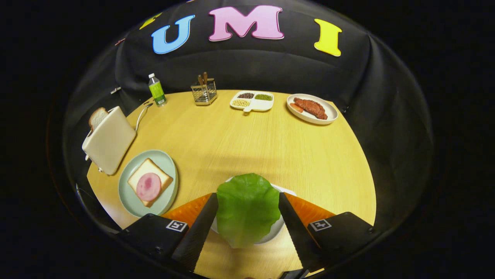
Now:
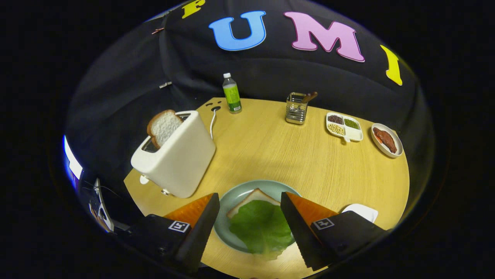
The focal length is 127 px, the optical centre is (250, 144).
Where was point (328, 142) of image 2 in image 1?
[228, 115]
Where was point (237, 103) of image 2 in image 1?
[160, 97]
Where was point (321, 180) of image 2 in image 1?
[206, 149]
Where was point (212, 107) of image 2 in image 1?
[147, 104]
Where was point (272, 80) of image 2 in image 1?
[193, 72]
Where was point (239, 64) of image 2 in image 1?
[168, 64]
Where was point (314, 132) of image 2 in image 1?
[217, 109]
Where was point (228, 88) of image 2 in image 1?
[152, 85]
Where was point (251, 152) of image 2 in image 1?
[157, 134]
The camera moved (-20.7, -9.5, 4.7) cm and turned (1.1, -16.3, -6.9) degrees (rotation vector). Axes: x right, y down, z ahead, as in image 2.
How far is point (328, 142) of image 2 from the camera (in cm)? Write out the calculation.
Match in image 1: (228, 115)
Lens distortion: too large to triangulate
Depth ≈ 37.1 cm
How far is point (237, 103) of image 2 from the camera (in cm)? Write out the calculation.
Match in image 1: (160, 97)
Lens distortion: too large to triangulate
Depth ≈ 54.5 cm
